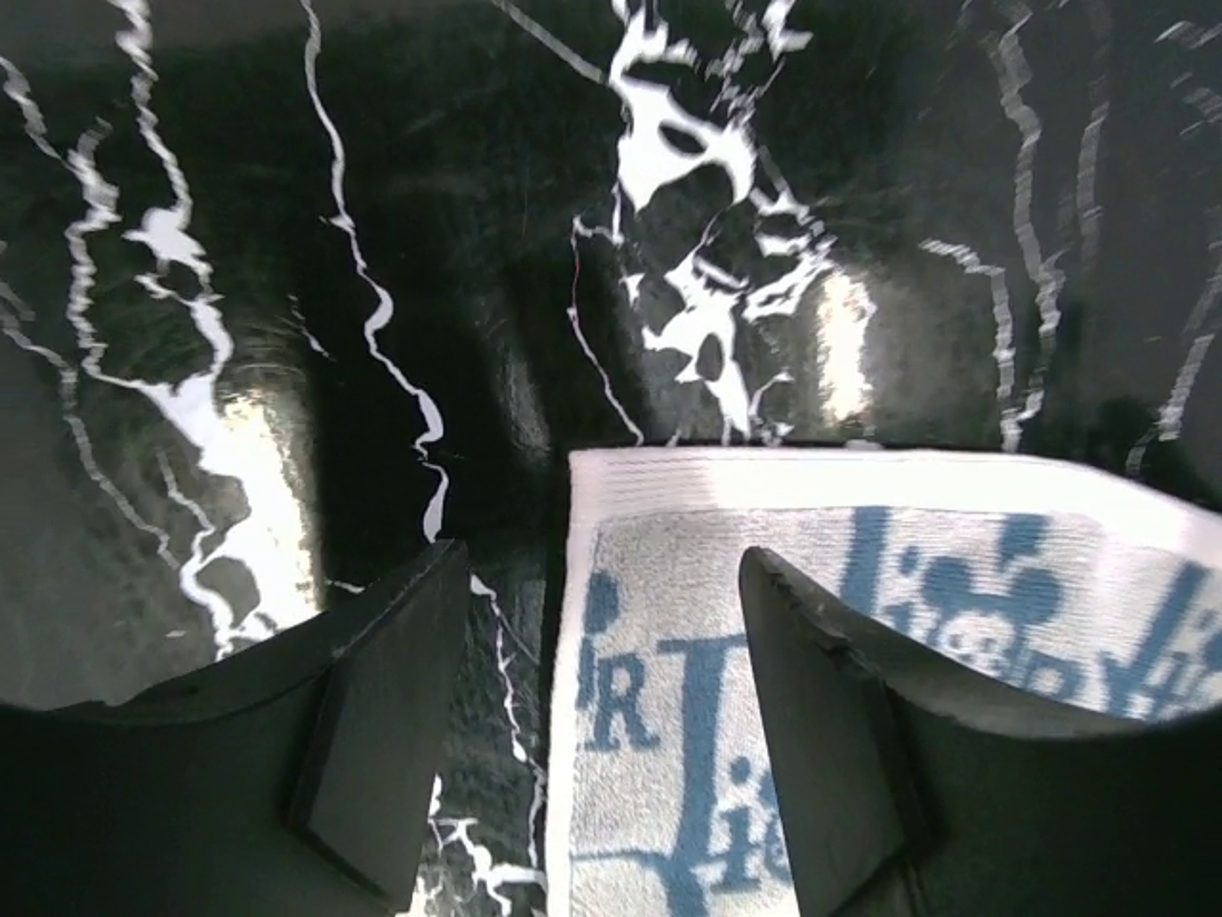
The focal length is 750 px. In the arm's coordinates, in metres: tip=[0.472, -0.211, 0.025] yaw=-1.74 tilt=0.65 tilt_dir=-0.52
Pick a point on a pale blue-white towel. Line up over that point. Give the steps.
Pale blue-white towel: at (913, 587)
Going straight down, the gripper lands at: (590, 540)
Error right in the picture: about 0.081 m
Error up in the picture: about -0.019 m
Picture right, in the arm's axes = (cos(yaw), sin(yaw)) = (cos(-1.74), sin(-1.74)) = (-0.168, -0.986)
Picture up, in the arm's axes = (-sin(yaw), cos(yaw)) = (0.986, -0.168)
Move = error right * picture right + error up * picture up = 0.081 * (-0.168, -0.986) + (-0.019) * (0.986, -0.168) = (-0.032, -0.077) m
Target = tip + move = (0.472, -0.211) + (-0.032, -0.077) = (0.440, -0.288) m
Length of the move = sqrt((-0.032)^2 + (-0.077)^2) = 0.083 m
Already lined up (within 0.02 m)? 0.083 >= 0.02, so no
